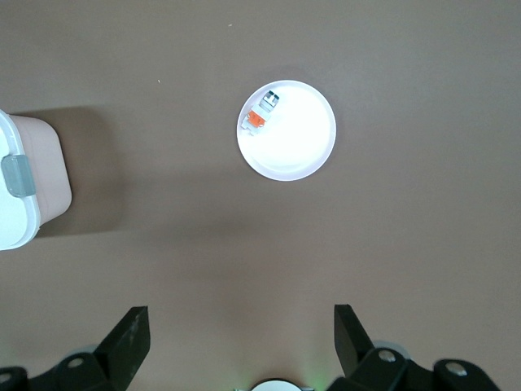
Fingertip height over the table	47.2 centimetres.
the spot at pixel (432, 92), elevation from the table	0.0 centimetres.
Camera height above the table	61.8 centimetres.
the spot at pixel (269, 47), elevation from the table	0.0 centimetres.
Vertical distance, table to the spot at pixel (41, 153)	8.0 centimetres.
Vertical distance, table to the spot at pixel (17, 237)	15.4 centimetres.
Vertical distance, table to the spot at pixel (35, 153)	10.0 centimetres.
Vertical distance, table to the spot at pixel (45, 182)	8.9 centimetres.
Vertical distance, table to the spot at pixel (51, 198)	7.9 centimetres.
